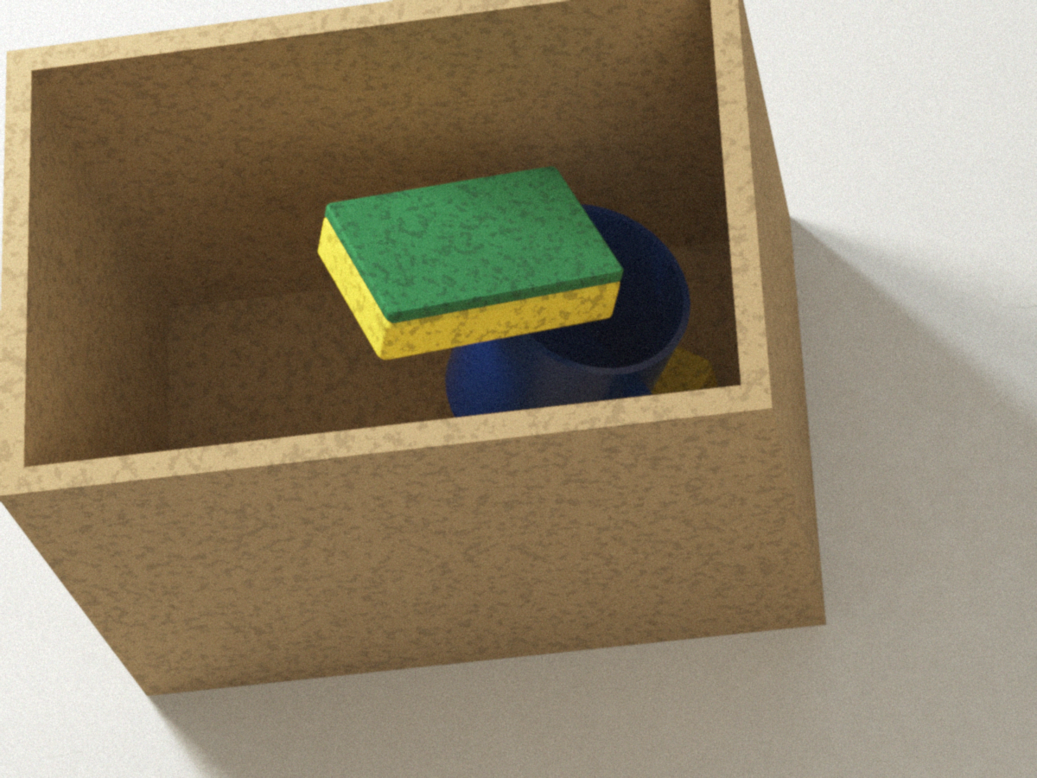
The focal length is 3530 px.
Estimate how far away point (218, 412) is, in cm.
160.4
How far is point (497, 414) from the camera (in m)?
1.336
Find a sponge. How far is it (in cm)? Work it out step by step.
Position in the image: (468, 262)
Edges: (338, 285), (601, 235)
Size in pixels = sqrt((601 - 338)^2 + (285 - 235)^2) = 268 px
Physical size: about 10.8 cm
Distance = focal length * physical size / size in pixels = 3530 * 10.8 / 268 = 142.3 cm
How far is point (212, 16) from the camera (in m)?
1.701
